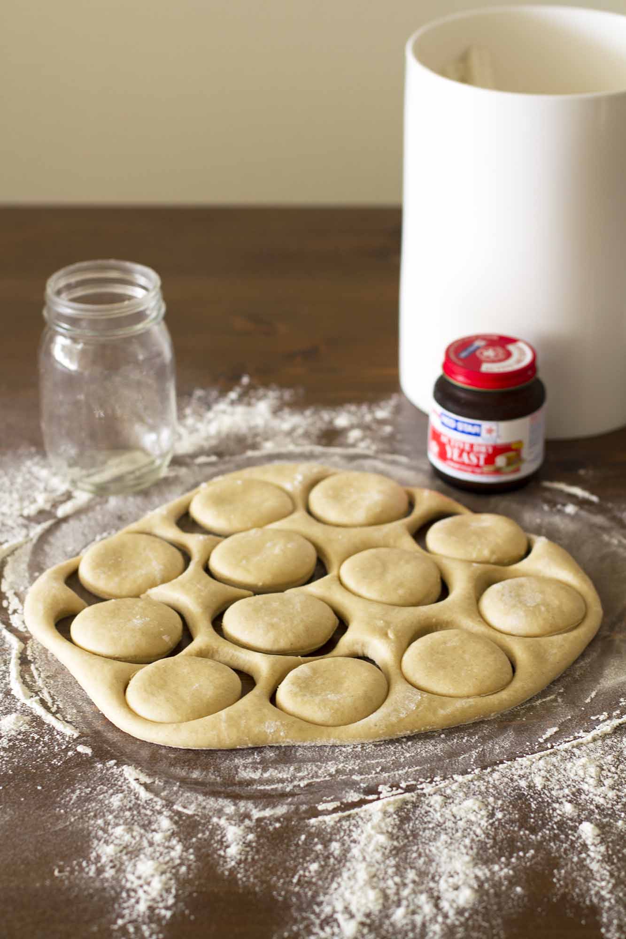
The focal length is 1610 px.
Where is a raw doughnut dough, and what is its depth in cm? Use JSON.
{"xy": [311, 613], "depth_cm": 82.6}
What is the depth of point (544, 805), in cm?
75.0
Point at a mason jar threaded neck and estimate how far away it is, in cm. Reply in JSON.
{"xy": [104, 298], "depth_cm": 97.4}
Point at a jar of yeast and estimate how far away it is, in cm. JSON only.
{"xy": [488, 414], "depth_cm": 90.6}
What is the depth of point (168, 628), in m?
0.821
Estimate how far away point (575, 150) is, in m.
0.889
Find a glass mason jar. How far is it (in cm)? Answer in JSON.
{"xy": [107, 375], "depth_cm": 94.2}
